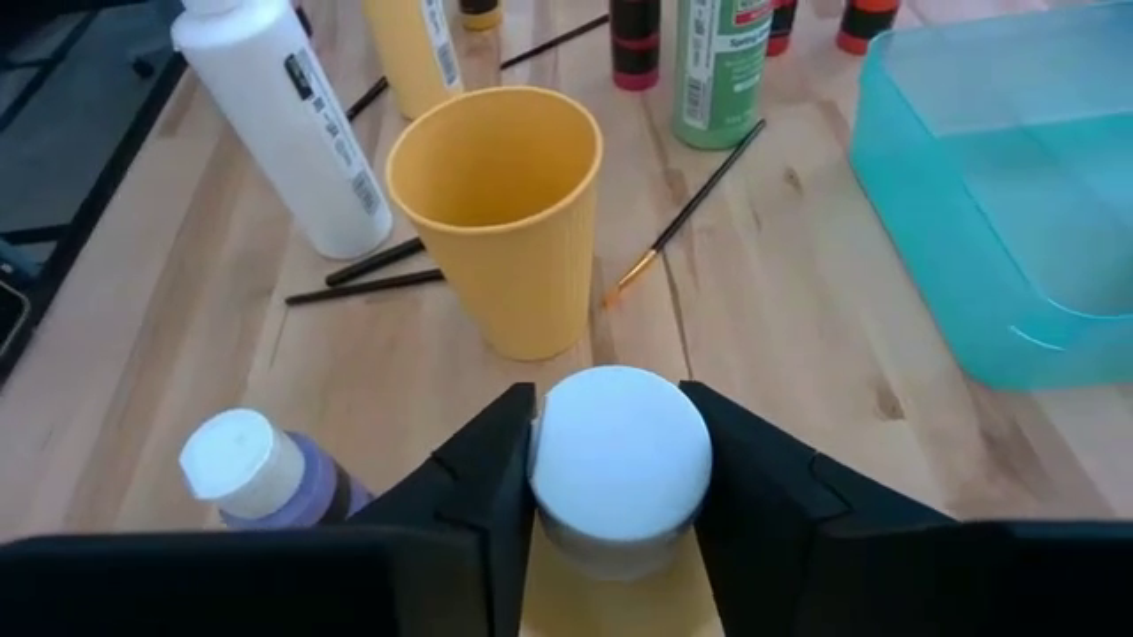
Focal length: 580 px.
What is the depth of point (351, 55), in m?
0.467
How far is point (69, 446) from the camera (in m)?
0.281
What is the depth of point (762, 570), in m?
0.073
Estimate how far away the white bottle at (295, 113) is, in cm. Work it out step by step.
Real size ≈ 4.9 cm
Edge pixels: (246, 147), (331, 89)
Apparent size = √((331 − 246)² + (147 − 89)²) = 103 px
Distance = focal length × real size ÷ apparent size = 580 × 4.9 ÷ 103 = 27.6 cm
